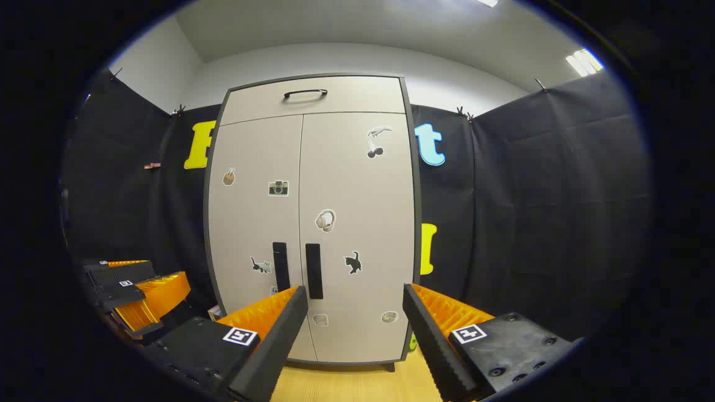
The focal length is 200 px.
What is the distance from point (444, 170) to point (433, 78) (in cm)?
82.3

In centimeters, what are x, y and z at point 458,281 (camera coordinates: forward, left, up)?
(96.8, -58.9, -53.6)

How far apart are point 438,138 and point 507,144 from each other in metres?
0.402

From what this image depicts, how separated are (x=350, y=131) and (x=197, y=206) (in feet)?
2.639

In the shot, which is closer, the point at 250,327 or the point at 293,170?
the point at 250,327

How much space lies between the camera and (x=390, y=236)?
458mm

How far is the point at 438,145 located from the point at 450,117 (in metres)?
0.271

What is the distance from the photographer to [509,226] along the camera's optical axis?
0.742m

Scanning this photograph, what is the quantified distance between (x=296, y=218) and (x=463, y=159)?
0.993 metres

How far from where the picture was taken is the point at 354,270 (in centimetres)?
45.3

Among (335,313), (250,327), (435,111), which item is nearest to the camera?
(250,327)

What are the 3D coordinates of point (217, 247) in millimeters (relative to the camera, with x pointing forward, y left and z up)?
(436, 383, -146)

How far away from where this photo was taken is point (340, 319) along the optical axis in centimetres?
44.2

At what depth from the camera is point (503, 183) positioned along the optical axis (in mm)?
803

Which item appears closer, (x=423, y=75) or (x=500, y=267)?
(x=500, y=267)

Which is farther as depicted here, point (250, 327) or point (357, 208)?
point (357, 208)

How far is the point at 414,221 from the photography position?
459 mm

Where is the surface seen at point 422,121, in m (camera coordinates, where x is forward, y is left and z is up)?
(1.042, -0.387, 0.524)

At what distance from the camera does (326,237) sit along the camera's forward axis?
45.7 centimetres

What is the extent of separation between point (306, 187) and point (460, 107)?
4.013 ft

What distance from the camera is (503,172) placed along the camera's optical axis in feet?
2.652

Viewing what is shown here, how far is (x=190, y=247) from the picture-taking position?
685 mm

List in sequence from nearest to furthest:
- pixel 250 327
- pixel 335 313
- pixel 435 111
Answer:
pixel 250 327, pixel 335 313, pixel 435 111
